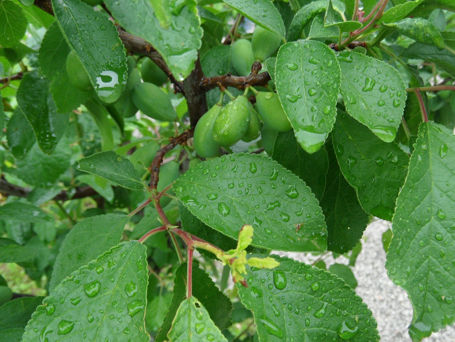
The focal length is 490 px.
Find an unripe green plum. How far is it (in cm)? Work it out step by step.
Pixel: (206, 133)
Opposite edges: (203, 157), (215, 104)
Size in pixels = √((215 − 203)² + (157 − 104)²) = 54 px
Real size ≈ 2.8 cm
Distance from the camera = focal length × real size / size in pixels = 490 × 2.8 / 54 = 25.4 cm
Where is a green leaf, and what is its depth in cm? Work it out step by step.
Pixel: (254, 202)
Opposite edges: (182, 175), (325, 229)
Size in pixels = √((325 − 182)² + (229 − 175)²) = 153 px
Real size ≈ 6.8 cm
Distance from the camera = focal length × real size / size in pixels = 490 × 6.8 / 153 = 21.8 cm
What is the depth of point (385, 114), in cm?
20.8
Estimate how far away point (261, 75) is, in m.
0.24
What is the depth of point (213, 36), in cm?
32.6
